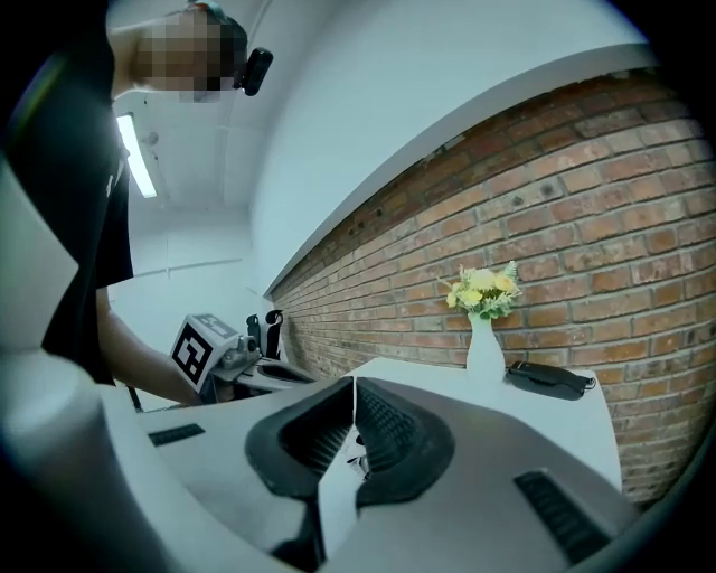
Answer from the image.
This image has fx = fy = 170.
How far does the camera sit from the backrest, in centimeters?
Can't see any backrest
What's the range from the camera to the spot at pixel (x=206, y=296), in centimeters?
203.6 centimeters
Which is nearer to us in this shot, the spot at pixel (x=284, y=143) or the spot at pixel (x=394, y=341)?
The spot at pixel (x=394, y=341)
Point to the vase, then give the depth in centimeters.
(x=484, y=351), 34.7 centimeters
